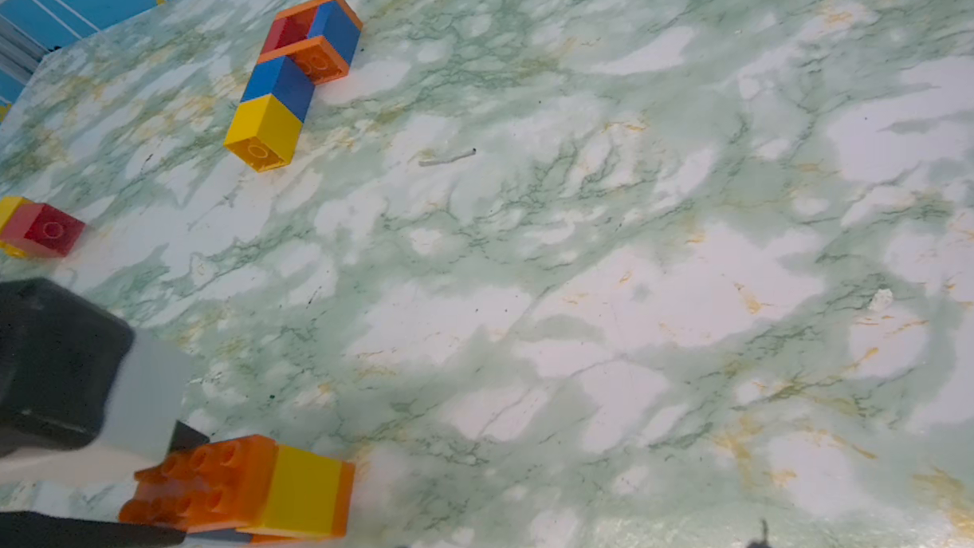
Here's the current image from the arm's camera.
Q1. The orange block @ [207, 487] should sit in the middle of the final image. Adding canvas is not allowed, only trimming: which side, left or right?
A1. right

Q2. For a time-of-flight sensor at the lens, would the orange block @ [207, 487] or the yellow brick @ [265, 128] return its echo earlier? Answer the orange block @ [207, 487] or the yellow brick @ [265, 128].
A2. the orange block

